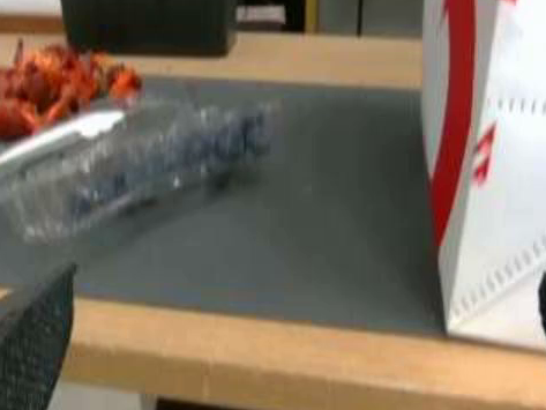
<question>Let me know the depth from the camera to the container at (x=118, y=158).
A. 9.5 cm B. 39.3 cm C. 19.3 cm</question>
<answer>B.</answer>
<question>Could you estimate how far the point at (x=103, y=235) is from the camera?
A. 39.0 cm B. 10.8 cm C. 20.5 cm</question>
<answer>A.</answer>
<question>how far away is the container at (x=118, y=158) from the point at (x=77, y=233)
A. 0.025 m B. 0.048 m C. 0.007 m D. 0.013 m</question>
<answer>B.</answer>
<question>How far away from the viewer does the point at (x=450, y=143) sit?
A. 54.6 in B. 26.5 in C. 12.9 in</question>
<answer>C.</answer>
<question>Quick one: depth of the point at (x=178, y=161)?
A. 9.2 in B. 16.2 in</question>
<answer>B.</answer>
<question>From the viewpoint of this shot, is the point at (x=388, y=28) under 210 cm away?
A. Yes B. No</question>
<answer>B.</answer>
